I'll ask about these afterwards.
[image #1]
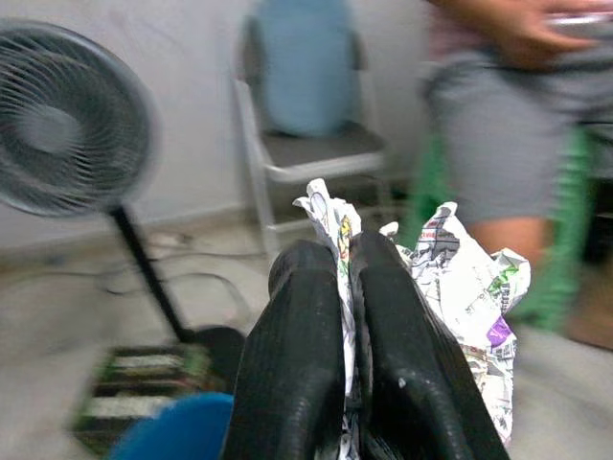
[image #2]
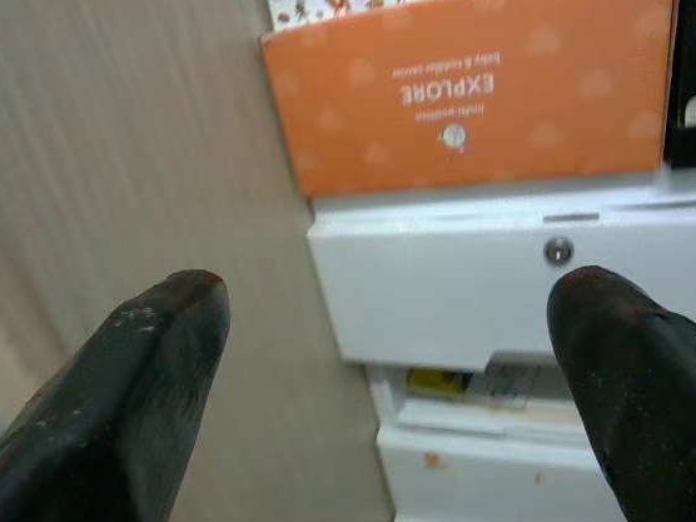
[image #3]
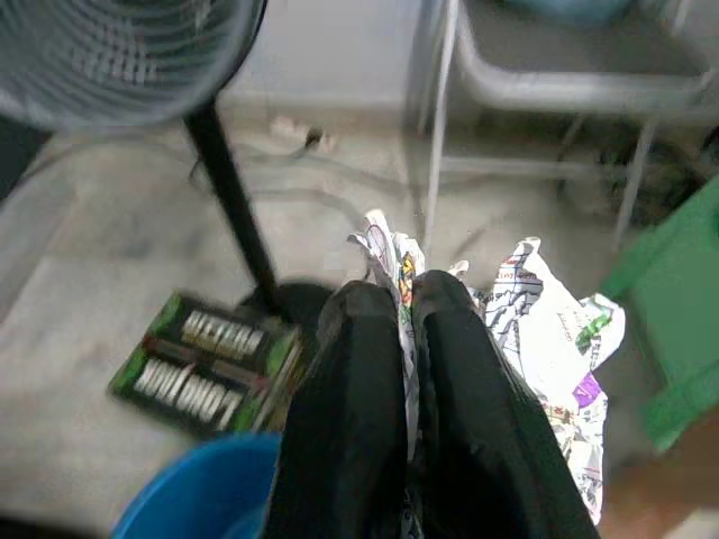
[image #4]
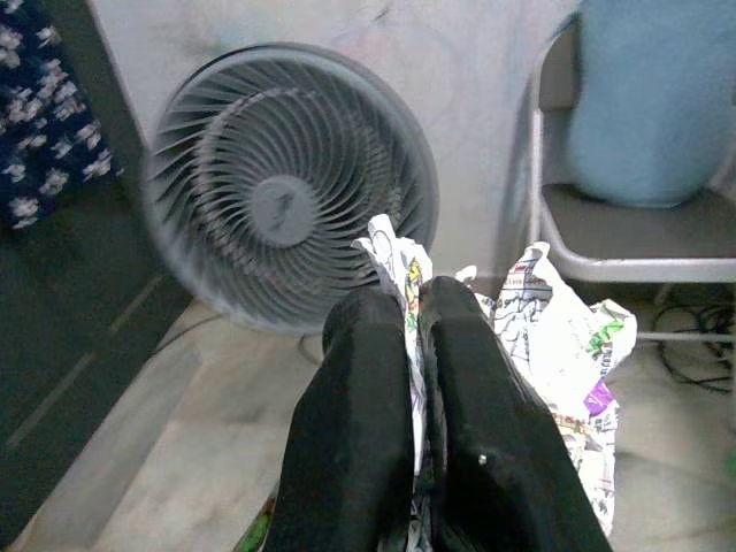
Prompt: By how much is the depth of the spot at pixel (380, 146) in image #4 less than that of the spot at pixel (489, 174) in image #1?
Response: 19.2 cm

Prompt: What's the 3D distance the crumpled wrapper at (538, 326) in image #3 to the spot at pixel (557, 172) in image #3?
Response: approx. 86.9 cm

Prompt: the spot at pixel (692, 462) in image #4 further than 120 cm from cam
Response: no

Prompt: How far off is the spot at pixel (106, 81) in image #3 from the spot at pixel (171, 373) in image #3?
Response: approx. 45.7 cm

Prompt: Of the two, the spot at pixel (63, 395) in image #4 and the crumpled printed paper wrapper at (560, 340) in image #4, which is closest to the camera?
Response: the crumpled printed paper wrapper at (560, 340) in image #4

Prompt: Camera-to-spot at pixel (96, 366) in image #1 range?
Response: approx. 98.0 cm

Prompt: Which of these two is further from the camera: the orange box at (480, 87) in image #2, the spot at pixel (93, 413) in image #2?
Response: the orange box at (480, 87) in image #2

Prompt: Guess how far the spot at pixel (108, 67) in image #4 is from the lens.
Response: approx. 108.2 cm

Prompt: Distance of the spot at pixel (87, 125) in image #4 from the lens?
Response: approx. 91.3 cm

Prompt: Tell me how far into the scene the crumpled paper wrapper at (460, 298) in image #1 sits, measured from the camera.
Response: approx. 9.5 cm

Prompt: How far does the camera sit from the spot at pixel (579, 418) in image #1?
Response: approx. 81.8 cm

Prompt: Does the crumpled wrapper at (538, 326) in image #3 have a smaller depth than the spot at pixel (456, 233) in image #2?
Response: yes

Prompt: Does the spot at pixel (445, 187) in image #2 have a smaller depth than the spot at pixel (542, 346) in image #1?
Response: yes

